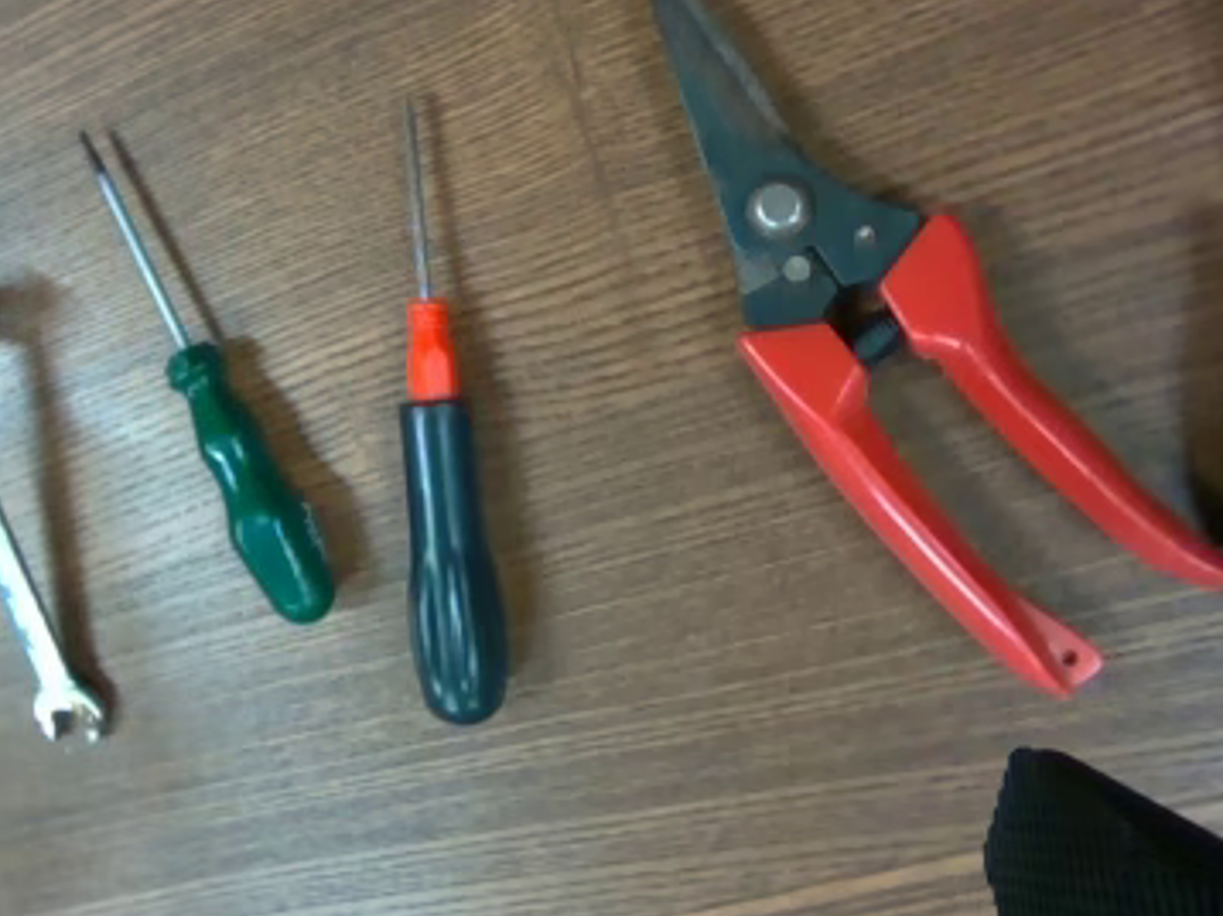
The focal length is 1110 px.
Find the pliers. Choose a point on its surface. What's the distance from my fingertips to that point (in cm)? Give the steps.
Where the fingertips would meet: at (448, 796), depth ≈ 9.5 cm
Pliers: at (859, 275), depth ≈ 23.3 cm
Forward = object depth - fingertip depth = 23.3 - 9.5 = 13.8 cm
Right of the fingertips ≈ 8.6 cm
Down from the fingertips ≈ -5.9 cm
Distance = √(forward² + right² + down²) = √(13.8² + 8.6² + (-5.9)²) = 17.3 cm
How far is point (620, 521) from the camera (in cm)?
26.0
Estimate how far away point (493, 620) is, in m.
0.255
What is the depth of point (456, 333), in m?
0.269
